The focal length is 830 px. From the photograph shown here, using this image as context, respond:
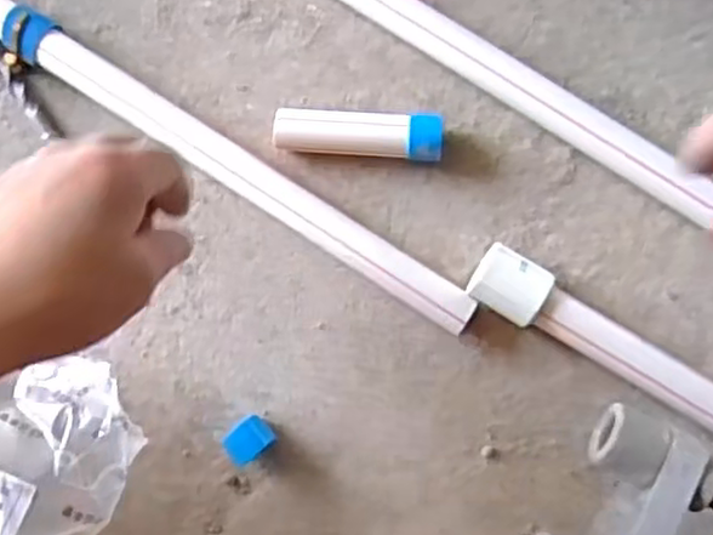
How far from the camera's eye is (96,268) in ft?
1.080

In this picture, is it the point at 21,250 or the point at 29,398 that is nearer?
the point at 21,250

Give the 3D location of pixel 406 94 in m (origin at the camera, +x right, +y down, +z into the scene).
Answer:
(0.032, -0.109, 0.518)

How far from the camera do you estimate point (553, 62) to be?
513 millimetres

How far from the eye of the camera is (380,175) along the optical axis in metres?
0.518

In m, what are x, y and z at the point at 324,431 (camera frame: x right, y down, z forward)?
(-0.020, 0.100, 0.515)

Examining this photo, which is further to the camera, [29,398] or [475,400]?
[475,400]

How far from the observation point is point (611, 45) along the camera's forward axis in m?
0.511

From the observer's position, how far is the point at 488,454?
0.510 meters

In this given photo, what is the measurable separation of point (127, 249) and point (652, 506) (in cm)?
27.6

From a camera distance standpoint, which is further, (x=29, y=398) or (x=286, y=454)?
(x=286, y=454)

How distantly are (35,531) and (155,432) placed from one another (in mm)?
103

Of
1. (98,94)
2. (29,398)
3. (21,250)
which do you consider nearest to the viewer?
(21,250)

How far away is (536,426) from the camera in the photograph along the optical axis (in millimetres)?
512

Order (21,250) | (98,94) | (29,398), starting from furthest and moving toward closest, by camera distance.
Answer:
(98,94)
(29,398)
(21,250)

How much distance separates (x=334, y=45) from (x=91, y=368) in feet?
0.807

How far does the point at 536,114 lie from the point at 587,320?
0.128 metres

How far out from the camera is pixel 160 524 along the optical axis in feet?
1.698

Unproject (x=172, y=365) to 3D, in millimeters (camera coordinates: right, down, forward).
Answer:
(-116, 62, 521)

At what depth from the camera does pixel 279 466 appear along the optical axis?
51.7cm

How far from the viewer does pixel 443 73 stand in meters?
0.517

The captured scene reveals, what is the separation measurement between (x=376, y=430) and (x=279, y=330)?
8.5cm

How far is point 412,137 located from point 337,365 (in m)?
0.147
